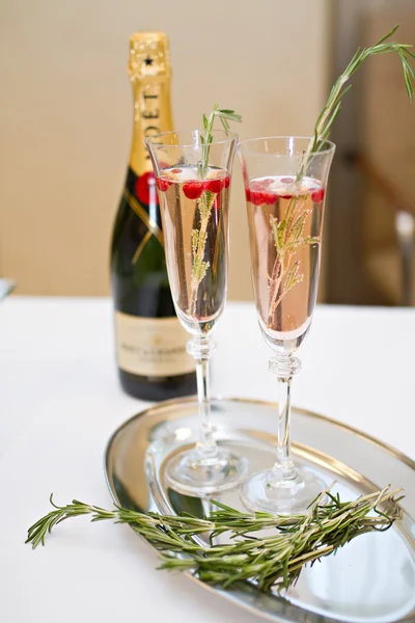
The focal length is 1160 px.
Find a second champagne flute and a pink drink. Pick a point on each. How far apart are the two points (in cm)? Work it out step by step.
Second champagne flute: at (196, 279), depth ~ 82.2 cm
Pink drink: at (285, 254), depth ~ 76.5 cm
Gap across the image ~ 6.1 cm
Depth gap = 82.2 - 76.5 = 5.7 cm
Total distance = sqrt(gap across the image**2 + depth gap**2) = sqrt(6.1**2 + 5.7**2) = 8.3 cm
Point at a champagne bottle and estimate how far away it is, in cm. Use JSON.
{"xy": [145, 244], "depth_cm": 103.9}
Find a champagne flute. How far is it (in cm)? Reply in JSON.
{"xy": [285, 289], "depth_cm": 77.8}
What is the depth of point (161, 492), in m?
0.84
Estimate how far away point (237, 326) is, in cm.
119.7
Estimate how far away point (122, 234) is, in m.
1.06
